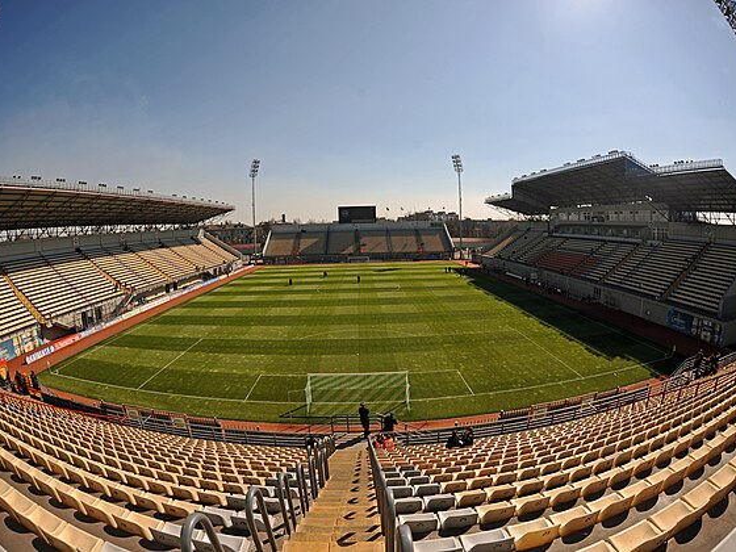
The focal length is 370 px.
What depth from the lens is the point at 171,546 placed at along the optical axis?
14.0ft

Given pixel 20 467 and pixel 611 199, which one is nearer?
pixel 20 467

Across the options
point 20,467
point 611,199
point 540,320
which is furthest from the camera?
point 611,199

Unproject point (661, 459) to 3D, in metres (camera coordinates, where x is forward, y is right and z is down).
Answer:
(6.31, 5.01, 3.13)

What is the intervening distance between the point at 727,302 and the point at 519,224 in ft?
146

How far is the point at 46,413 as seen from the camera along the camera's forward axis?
47.8ft

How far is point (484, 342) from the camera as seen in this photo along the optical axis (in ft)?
85.8

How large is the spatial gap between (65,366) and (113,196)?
2136cm

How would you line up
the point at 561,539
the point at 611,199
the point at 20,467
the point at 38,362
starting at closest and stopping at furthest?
the point at 561,539
the point at 20,467
the point at 38,362
the point at 611,199

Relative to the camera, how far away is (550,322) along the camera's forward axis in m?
30.9

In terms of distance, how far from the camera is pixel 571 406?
16.6 meters

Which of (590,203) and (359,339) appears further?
(590,203)

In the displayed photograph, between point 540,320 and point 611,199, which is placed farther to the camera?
point 611,199

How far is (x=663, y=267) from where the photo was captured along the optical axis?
32.7 m

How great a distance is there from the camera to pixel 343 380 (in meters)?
20.9

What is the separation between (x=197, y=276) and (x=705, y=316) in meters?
56.5

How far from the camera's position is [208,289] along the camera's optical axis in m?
48.3

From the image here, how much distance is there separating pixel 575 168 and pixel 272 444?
43.1m

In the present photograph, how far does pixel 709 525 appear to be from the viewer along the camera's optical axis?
158 inches

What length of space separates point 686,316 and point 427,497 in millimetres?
30827

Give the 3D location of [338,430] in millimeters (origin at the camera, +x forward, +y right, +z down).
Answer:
(16531, -1329, 6959)

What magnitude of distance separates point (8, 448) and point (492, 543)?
979 centimetres

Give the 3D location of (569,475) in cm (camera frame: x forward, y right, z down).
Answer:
(645, 352, 348)
